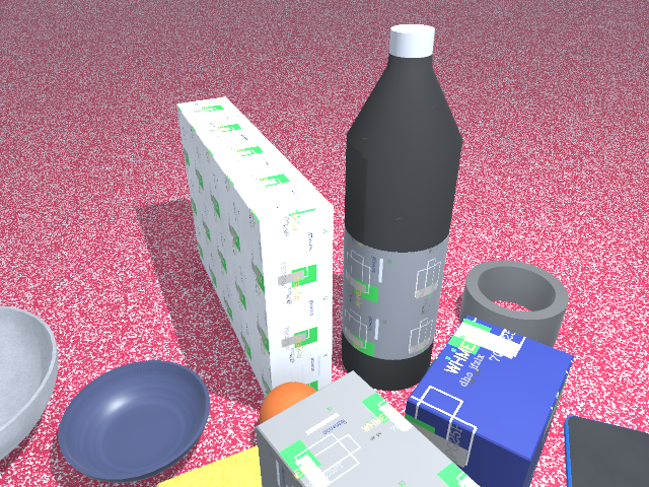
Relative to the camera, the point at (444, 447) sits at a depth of 29.8 centimeters.
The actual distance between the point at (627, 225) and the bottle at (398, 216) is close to 50.3 centimeters.
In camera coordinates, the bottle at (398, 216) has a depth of 40.6 centimeters.
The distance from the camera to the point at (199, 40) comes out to 173.7 centimeters.
